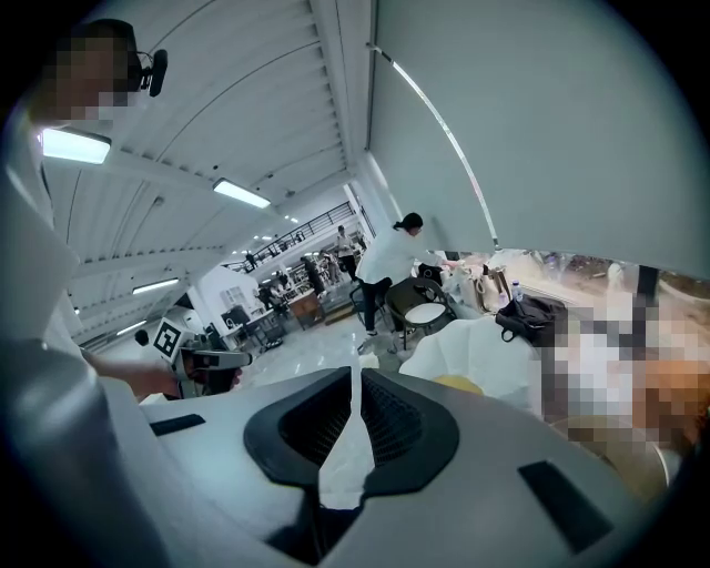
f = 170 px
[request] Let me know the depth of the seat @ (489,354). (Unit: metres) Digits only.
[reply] 0.65
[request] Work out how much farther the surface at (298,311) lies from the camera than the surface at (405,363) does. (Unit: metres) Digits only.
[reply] 2.69
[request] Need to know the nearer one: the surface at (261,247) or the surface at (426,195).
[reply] surface at (426,195)
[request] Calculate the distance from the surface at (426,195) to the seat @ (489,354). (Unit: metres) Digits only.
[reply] 1.47
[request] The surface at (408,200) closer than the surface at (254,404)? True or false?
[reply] false
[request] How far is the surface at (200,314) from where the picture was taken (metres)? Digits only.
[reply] 3.73
